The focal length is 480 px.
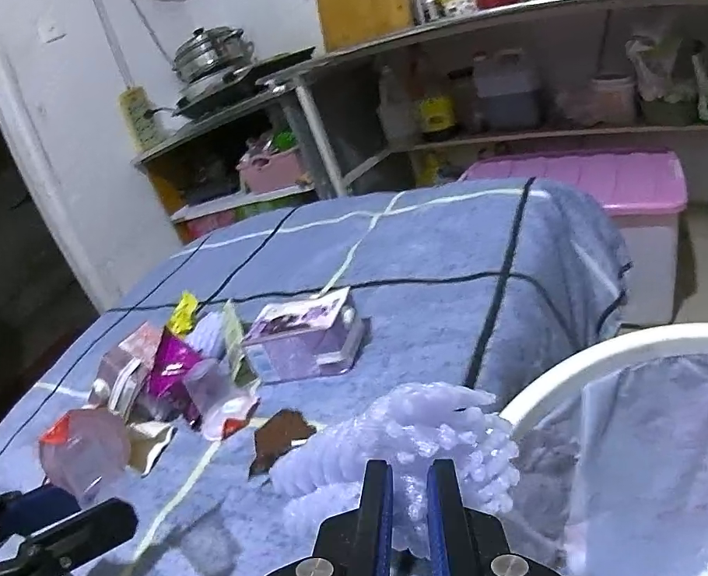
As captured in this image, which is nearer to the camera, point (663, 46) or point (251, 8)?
point (663, 46)

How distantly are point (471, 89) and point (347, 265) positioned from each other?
3.134 ft

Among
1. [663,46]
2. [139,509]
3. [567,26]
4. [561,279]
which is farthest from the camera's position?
[567,26]

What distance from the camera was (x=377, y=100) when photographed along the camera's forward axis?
4.426ft

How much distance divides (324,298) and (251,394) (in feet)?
0.281

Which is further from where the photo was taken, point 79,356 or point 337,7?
point 337,7

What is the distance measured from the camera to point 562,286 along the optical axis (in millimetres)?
373

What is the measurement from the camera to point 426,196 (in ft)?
1.751

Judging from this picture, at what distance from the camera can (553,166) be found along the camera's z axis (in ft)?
3.426

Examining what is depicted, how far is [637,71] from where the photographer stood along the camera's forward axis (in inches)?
34.41

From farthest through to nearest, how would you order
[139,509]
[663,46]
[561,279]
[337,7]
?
[337,7] → [663,46] → [561,279] → [139,509]

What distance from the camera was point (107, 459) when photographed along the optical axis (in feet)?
0.597

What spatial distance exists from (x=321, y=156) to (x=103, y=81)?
0.880 m

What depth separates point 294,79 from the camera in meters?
1.077

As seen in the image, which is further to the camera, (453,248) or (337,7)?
(337,7)

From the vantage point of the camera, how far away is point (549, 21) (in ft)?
3.525

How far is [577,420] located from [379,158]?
1.185 meters

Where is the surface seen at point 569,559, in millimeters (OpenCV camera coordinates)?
(140, 175, 254)

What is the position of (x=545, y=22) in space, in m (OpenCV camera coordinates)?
(0.484, -0.738, 1.081)

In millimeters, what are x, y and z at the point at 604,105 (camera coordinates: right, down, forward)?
(584, -464, 986)

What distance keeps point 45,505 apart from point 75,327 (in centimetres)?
280.9

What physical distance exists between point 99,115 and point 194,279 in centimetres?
115.3

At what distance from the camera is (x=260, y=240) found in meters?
0.626
